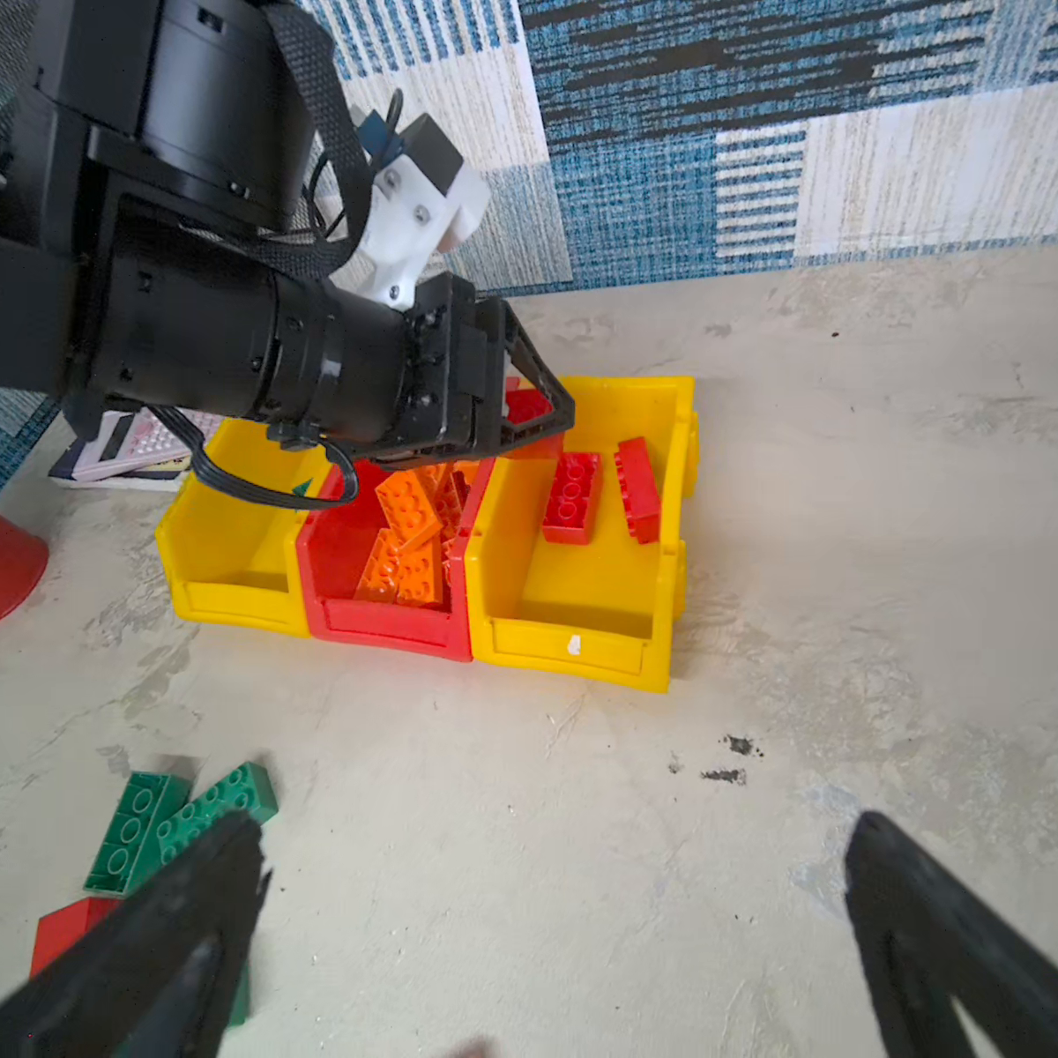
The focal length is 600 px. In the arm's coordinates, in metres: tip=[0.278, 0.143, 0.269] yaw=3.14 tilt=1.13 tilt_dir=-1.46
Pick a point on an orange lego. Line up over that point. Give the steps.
Orange lego: pixel (407, 497)
Where the gripper would land: (671, 959)
Error right in the picture: about -0.145 m
Error up in the picture: about 0.248 m
Picture right, in the arm's axes = (cos(yaw), sin(yaw)) = (cos(3.14), sin(3.14)) = (-1.000, 0.002)
Picture up, in the arm's axes = (-sin(yaw), cos(yaw)) = (-0.002, -1.000)
Move = error right * picture right + error up * picture up = -0.145 * (-1.000, 0.002) + 0.248 * (-0.002, -1.000) = (0.145, -0.248) m
New position = tip + move = (0.278, 0.143) + (0.145, -0.248) = (0.423, -0.105) m
Length of the move = sqrt(0.145^2 + (-0.248)^2) = 0.287 m
Lined up before the move (within 0.02 m)? 0.287 >= 0.02, so no
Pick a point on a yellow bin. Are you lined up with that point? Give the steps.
Yellow bin: pixel (560, 604)
Where the gripper would land: (671, 959)
Error right in the picture: about -0.050 m
Error up in the picture: about 0.185 m
Picture right, in the arm's axes = (cos(yaw), sin(yaw)) = (cos(3.14), sin(3.14)) = (-1.000, 0.002)
Picture up, in the arm's axes = (-sin(yaw), cos(yaw)) = (-0.002, -1.000)
Move = error right * picture right + error up * picture up = -0.050 * (-1.000, 0.002) + 0.185 * (-0.002, -1.000) = (0.050, -0.185) m
New position = tip + move = (0.278, 0.143) + (0.050, -0.185) = (0.328, -0.042) m
Length of the move = sqrt(0.050^2 + (-0.185)^2) = 0.192 m
Lined up (within 0.02 m)? 0.192 >= 0.02, so no
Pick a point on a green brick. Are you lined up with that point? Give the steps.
Green brick: pixel (154, 795)
Where the gripper would land: (671, 959)
Error right in the picture: about -0.316 m
Error up in the picture: about 0.085 m
Picture right, in the arm's axes = (cos(yaw), sin(yaw)) = (cos(3.14), sin(3.14)) = (-1.000, 0.002)
Picture up, in the arm's axes = (-sin(yaw), cos(yaw)) = (-0.002, -1.000)
Move = error right * picture right + error up * picture up = -0.316 * (-1.000, 0.002) + 0.085 * (-0.002, -1.000) = (0.316, -0.086) m
New position = tip + move = (0.278, 0.143) + (0.316, -0.086) = (0.594, 0.057) m
Length of the move = sqrt(0.316^2 + (-0.086)^2) = 0.327 m
Lined up (within 0.02 m)? 0.327 >= 0.02, so no
